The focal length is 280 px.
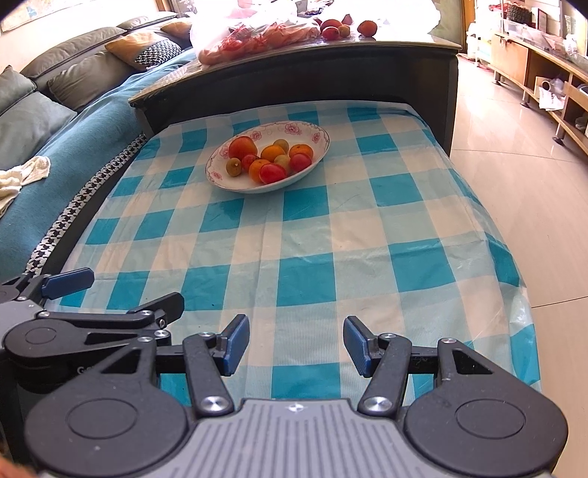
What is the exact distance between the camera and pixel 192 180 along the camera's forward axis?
43.3 centimetres

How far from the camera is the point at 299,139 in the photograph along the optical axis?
0.426 m

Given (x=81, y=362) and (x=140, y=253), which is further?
(x=140, y=253)

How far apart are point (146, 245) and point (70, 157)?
0.870 feet

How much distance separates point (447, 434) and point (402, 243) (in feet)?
0.797

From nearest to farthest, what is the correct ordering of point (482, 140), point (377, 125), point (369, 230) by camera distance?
point (369, 230), point (377, 125), point (482, 140)

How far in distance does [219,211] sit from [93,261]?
215mm

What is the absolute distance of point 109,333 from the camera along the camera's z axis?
10.8cm

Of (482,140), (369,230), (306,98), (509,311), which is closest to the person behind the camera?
(509,311)

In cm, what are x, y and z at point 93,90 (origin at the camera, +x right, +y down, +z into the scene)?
(-95.9, -73.7, 93.2)

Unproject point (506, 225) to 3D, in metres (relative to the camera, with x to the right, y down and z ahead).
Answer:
(0.566, -0.047, 0.585)

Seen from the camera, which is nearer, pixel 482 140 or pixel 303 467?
pixel 303 467

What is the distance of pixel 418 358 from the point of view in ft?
0.276

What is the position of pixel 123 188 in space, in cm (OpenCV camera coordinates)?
(-32.5, -10.2, 45.4)

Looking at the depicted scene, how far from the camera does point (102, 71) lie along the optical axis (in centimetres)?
96.0

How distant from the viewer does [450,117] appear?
17.63 inches

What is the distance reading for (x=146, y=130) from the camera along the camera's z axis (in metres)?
0.521

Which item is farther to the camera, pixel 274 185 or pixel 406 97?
pixel 406 97

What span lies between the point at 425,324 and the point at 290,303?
122 mm

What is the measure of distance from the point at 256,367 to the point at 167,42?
172.7 cm

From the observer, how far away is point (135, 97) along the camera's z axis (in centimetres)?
44.7

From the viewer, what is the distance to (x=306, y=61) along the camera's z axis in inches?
16.16

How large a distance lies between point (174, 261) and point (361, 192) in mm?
243
